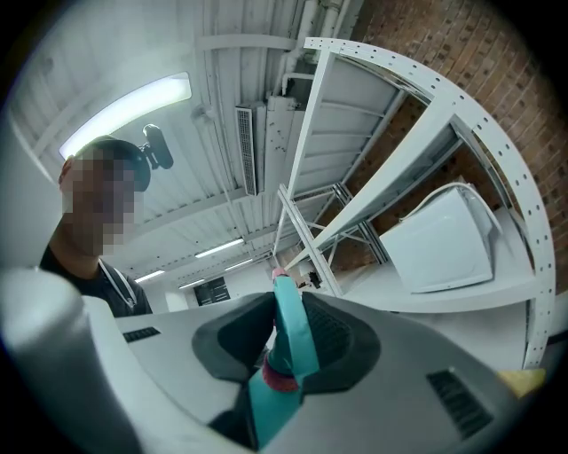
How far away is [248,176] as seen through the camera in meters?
1.707

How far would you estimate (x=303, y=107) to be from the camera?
3.603 ft

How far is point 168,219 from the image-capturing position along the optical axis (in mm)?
1796

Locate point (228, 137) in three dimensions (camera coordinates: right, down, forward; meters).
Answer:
(-0.694, -1.080, 1.347)

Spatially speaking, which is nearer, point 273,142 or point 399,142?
point 399,142

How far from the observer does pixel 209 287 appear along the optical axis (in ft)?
15.463

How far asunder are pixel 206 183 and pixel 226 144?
686 mm

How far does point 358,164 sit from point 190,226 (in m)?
3.026

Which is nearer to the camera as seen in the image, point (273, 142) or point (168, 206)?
point (273, 142)

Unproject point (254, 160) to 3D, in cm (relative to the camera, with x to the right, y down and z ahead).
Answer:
(-40.3, -83.8, 153.7)

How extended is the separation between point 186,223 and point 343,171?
9.239 ft

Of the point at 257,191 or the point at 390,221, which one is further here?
the point at 257,191

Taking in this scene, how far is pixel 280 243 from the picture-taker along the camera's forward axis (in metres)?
2.370

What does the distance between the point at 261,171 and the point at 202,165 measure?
0.796 metres

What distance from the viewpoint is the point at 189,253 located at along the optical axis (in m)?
3.376

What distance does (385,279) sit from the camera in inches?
26.12

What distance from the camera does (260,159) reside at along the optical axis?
1558 millimetres

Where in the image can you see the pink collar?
(280,379)
